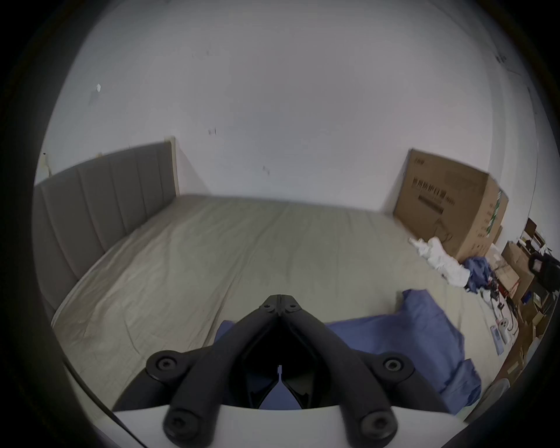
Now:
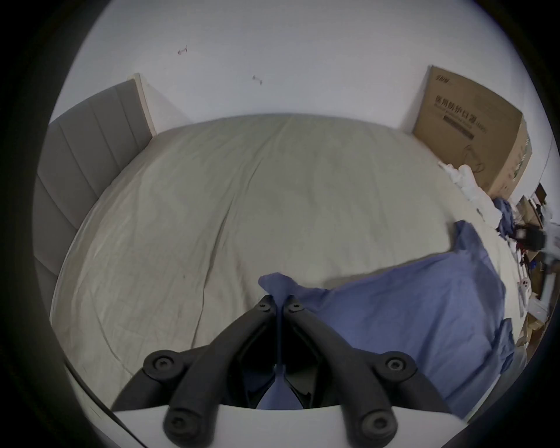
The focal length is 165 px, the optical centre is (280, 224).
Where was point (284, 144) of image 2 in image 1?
[278, 232]
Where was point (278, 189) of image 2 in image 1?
[268, 267]
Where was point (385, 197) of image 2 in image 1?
[342, 277]
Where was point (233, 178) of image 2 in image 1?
[239, 255]
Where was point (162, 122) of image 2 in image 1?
[185, 186]
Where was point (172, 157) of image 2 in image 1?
[195, 225]
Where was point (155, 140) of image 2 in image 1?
[178, 200]
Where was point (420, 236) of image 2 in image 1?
[364, 303]
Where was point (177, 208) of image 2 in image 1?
[200, 268]
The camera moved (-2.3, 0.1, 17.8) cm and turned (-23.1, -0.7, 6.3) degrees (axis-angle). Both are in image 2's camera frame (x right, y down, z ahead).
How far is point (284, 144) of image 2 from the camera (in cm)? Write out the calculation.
In image 1: (278, 232)
Lens distortion: too large to triangulate
Estimated depth ≈ 42.9 cm
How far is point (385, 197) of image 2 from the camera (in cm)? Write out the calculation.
In image 1: (342, 277)
Lens distortion: too large to triangulate
Estimated depth ≈ 30.2 cm
